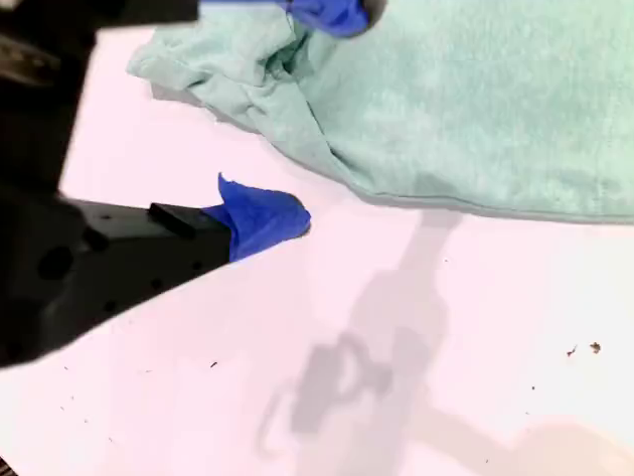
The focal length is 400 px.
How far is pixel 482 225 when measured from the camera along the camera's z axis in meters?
0.142

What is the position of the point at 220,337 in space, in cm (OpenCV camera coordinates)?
(-5.1, 5.3, 21.2)

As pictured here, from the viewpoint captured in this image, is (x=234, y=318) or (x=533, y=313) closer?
(x=533, y=313)

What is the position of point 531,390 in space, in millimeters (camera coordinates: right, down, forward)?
(69, 49, 125)

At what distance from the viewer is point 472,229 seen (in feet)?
0.472

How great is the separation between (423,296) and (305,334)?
0.059m

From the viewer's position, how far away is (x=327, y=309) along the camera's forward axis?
0.176m

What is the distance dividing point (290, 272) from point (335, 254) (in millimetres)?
27

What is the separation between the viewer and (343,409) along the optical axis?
163 millimetres

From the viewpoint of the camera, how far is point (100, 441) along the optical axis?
26.3cm

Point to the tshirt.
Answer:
[479, 108]

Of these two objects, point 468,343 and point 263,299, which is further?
point 263,299

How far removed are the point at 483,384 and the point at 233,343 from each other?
0.405ft

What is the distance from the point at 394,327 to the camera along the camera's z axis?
0.156m

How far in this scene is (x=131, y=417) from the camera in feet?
0.813

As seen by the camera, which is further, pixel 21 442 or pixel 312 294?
pixel 21 442

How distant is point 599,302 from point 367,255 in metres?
0.082

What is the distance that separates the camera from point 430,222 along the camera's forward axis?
0.154m
